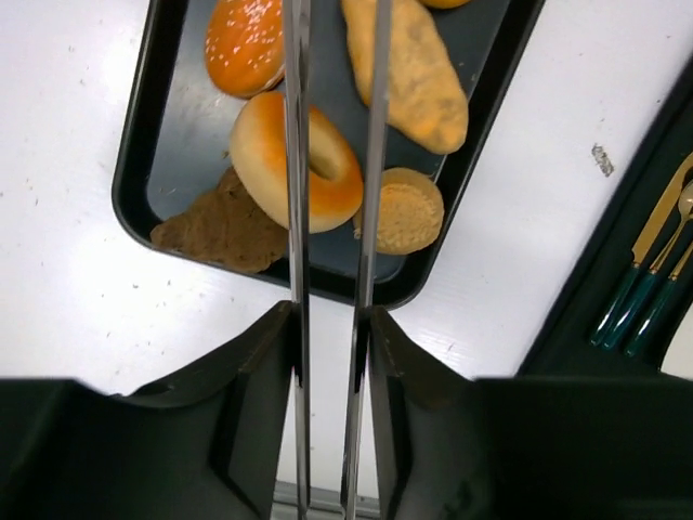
With pixel x growing to the right, is the round bun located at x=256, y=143's x-coordinate smaller or larger than the gripper's in the camera image? Answer in JSON. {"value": "smaller"}
Would turning the camera left swing it away from or toward the tray located at x=179, y=121? Answer in JSON. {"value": "toward"}
